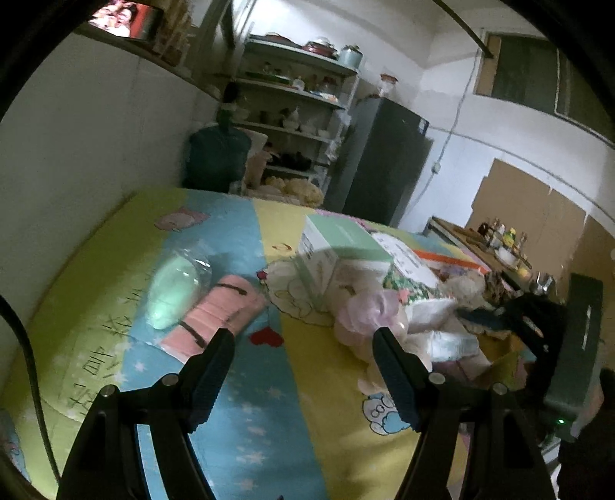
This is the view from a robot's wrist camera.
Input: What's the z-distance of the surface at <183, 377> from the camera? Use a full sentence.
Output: The surface at <183, 377> has a depth from the camera of 7.1 cm.
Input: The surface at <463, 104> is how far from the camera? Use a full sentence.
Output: Relative to the camera, the surface at <463, 104> sits at a depth of 141.4 cm.
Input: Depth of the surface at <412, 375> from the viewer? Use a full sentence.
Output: Looking through the camera, the surface at <412, 375> is about 7.4 cm away.
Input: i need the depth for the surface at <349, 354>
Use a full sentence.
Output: Seen from the camera, the surface at <349, 354> lies at a depth of 19.6 cm.
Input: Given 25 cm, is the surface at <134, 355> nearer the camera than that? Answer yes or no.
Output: yes
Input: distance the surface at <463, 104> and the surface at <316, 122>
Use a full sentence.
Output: The direct distance between the surface at <463, 104> and the surface at <316, 122> works out to 145.3 cm.
